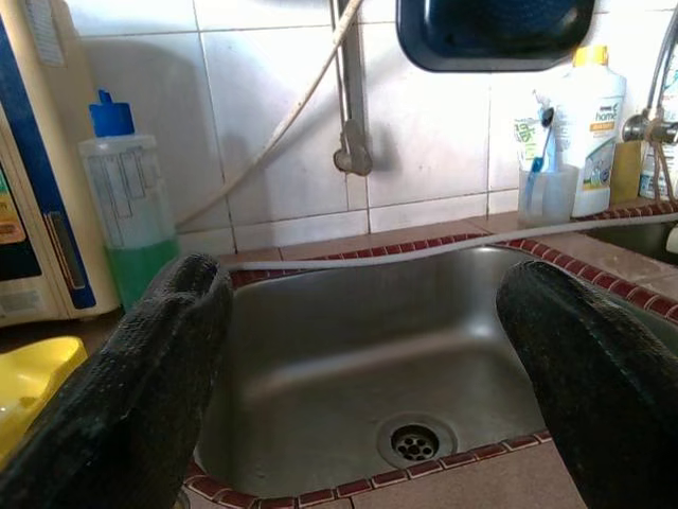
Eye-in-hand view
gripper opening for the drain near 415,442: 4.7 centimeters.
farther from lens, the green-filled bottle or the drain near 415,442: The drain.
